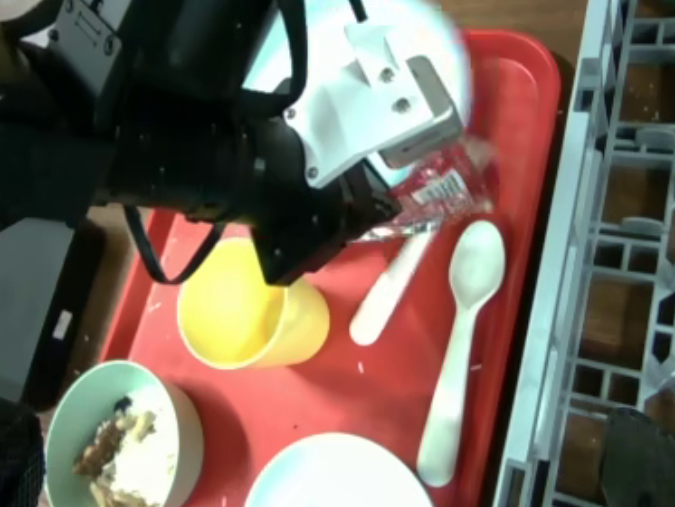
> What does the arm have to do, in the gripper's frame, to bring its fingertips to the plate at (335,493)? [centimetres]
1 right, 23 down, 18 forward
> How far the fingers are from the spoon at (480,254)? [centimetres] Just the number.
29
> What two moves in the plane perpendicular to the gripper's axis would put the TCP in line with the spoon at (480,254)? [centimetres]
10 right, 10 down
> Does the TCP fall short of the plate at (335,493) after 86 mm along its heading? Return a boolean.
True
